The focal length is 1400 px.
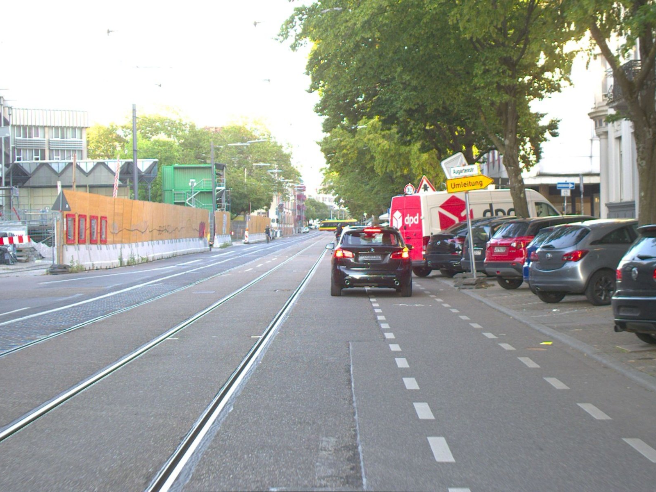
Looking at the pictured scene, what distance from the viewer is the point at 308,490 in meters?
8.17

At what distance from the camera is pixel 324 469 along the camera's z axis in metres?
8.94

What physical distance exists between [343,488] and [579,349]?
379 inches

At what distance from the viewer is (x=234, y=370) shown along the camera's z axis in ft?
49.2

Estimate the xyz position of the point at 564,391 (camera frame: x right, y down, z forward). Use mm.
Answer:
(2195, 1344, 13103)

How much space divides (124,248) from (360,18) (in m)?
29.6

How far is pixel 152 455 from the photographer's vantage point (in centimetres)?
935

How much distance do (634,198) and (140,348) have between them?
33.5 metres

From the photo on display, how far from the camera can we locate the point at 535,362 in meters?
15.8

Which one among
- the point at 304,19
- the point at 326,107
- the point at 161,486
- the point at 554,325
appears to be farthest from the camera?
the point at 326,107

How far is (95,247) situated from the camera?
2117 inches

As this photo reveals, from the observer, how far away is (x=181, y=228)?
7848 centimetres

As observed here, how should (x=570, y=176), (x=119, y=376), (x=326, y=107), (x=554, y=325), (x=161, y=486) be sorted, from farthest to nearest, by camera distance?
(x=570, y=176)
(x=326, y=107)
(x=554, y=325)
(x=119, y=376)
(x=161, y=486)

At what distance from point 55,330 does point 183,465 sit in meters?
12.9

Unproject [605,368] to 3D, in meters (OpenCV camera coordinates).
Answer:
(2.99, 1.31, 15.22)

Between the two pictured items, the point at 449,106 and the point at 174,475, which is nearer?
the point at 174,475

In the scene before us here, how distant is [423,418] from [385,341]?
7437 mm

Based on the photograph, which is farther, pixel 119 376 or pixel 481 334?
pixel 481 334

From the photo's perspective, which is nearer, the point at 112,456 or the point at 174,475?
the point at 174,475

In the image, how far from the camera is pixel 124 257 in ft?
195

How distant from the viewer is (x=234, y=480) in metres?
8.57

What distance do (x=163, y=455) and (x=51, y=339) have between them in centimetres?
1036

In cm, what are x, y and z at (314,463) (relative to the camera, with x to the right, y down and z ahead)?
(-9, 140, 907)
